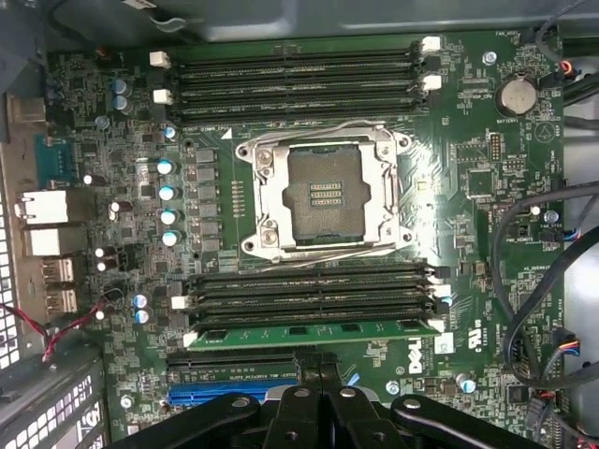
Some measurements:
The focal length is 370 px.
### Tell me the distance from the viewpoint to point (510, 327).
~21.0 cm

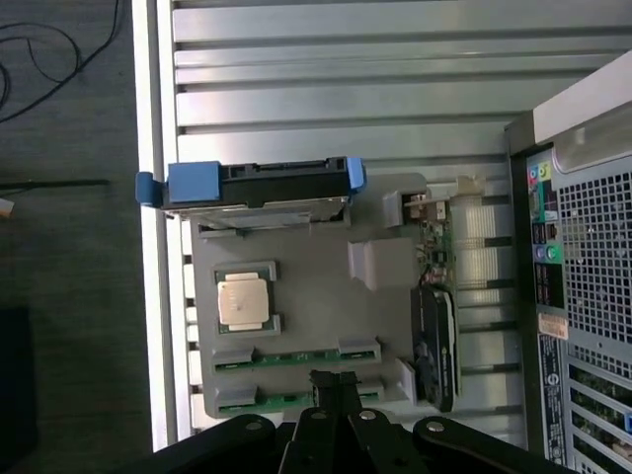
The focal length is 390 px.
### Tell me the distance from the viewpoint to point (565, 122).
~27.5 cm

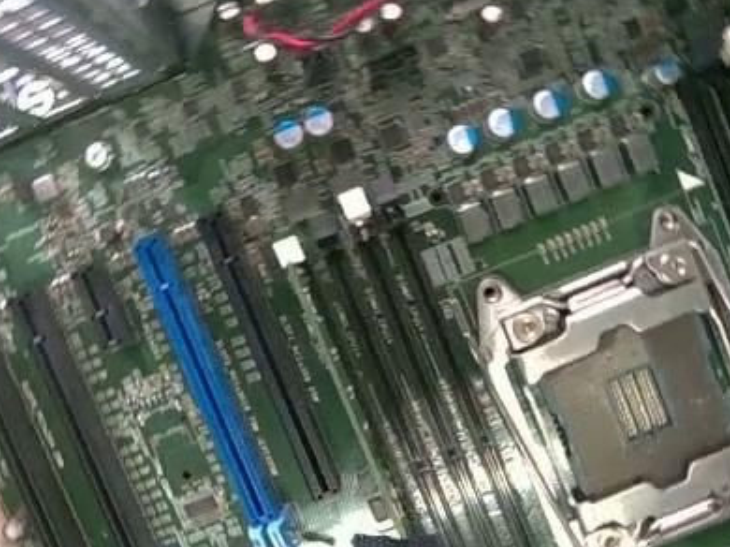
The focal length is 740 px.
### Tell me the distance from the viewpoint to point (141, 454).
~22.5 cm

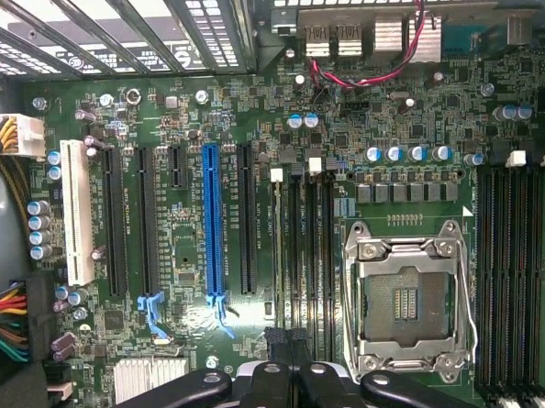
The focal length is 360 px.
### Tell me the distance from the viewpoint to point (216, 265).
~21.6 cm

